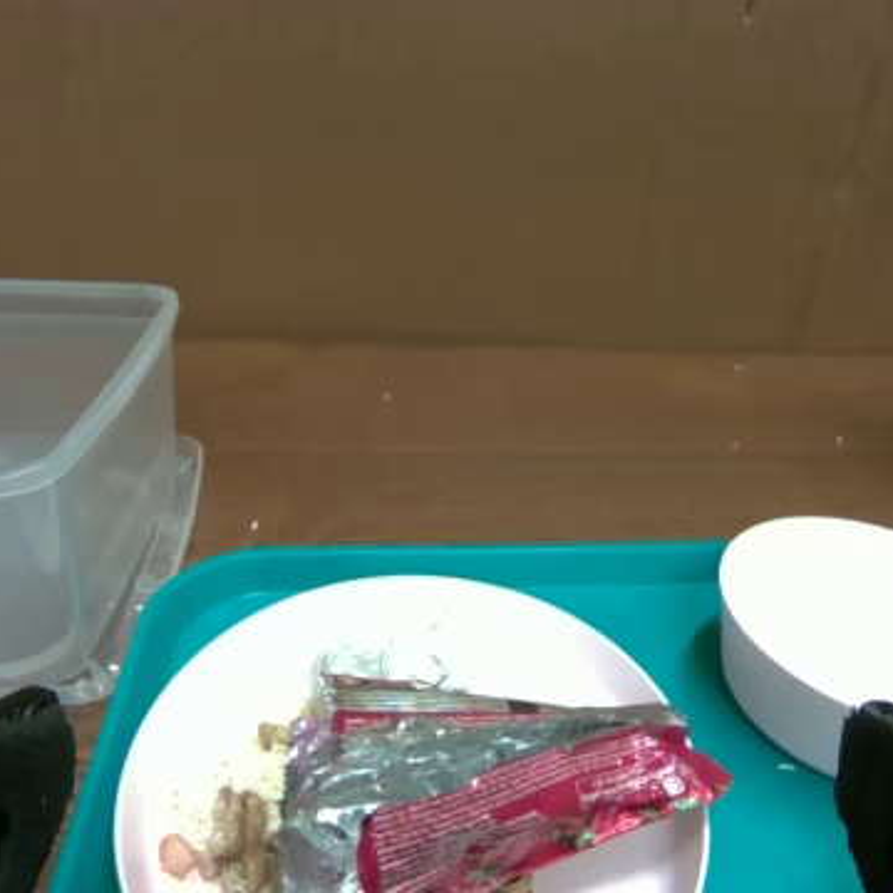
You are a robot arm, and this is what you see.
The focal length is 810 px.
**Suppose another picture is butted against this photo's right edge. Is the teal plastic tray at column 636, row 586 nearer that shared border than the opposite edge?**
Yes

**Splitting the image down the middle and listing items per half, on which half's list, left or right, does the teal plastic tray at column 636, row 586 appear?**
Right

